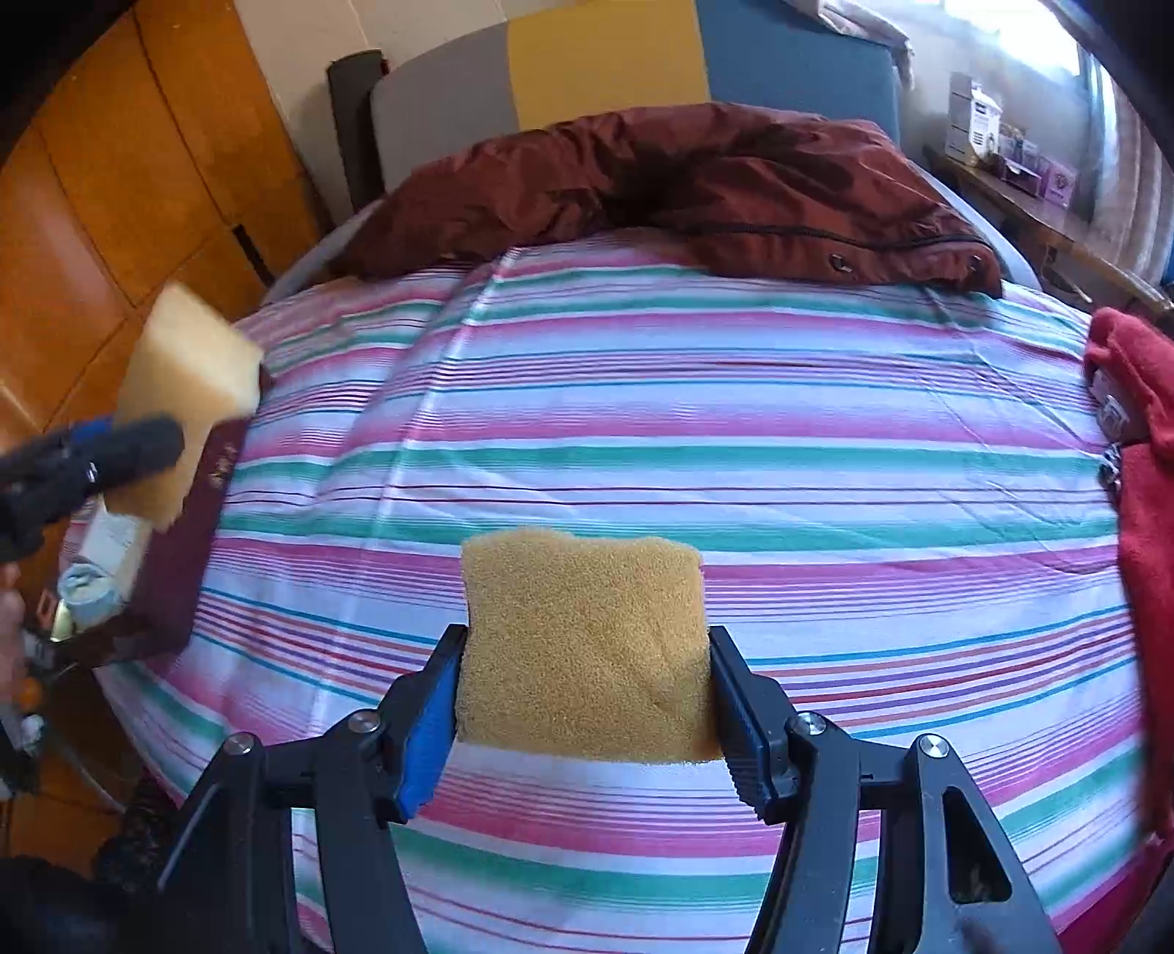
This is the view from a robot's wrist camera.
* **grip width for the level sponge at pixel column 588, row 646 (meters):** 0.06
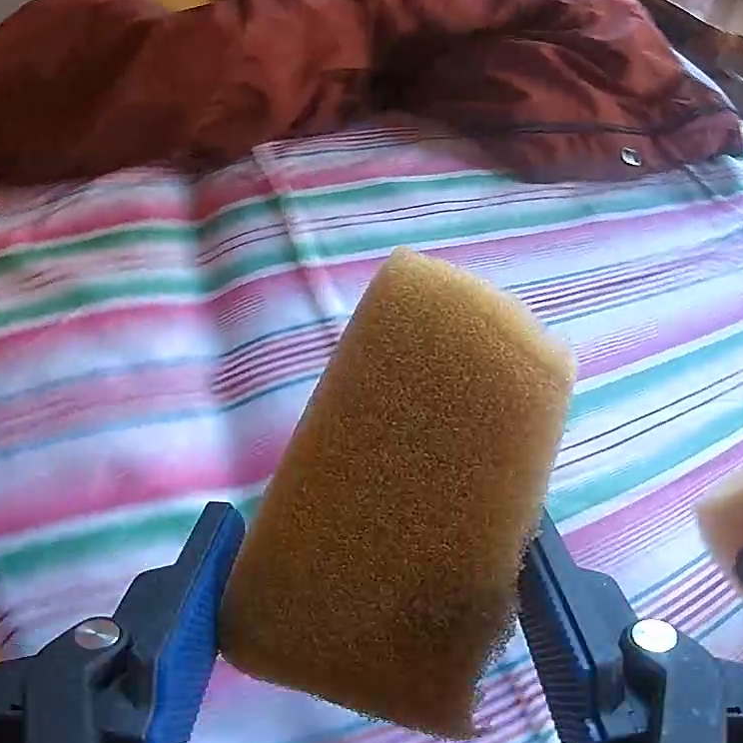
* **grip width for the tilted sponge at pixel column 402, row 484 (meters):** 0.04
